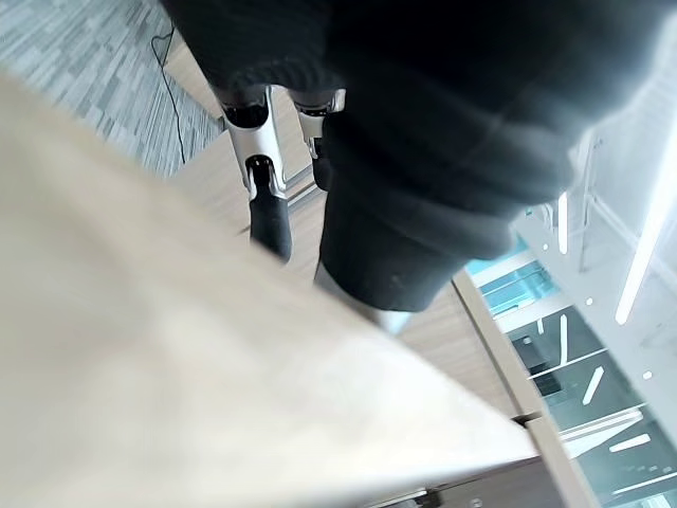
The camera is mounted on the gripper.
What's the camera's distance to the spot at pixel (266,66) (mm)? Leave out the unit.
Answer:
73
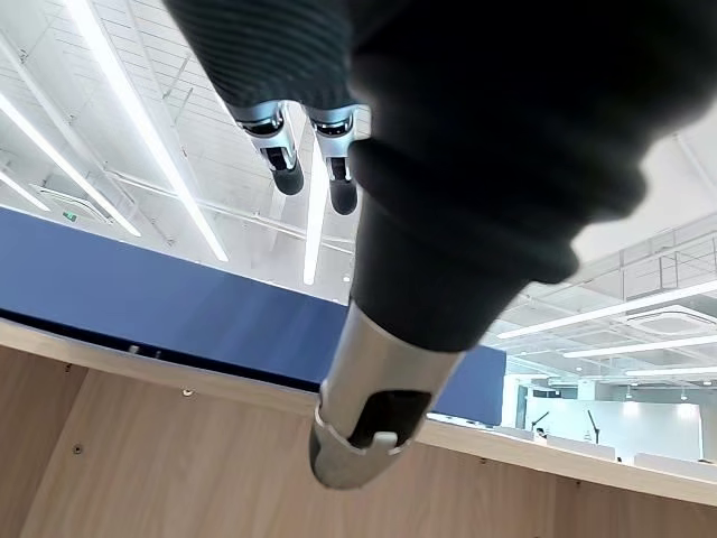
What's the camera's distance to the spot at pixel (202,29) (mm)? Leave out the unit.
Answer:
64
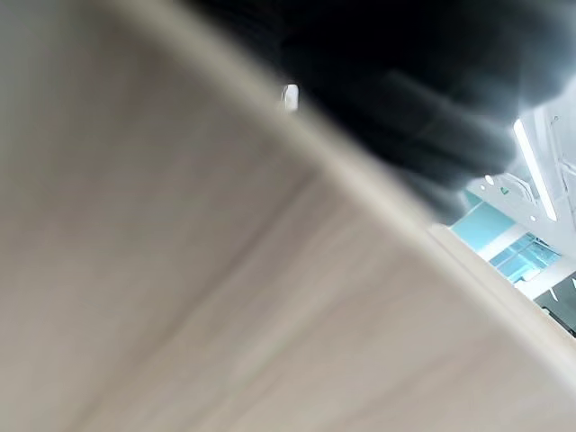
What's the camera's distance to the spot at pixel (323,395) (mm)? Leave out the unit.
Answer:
68
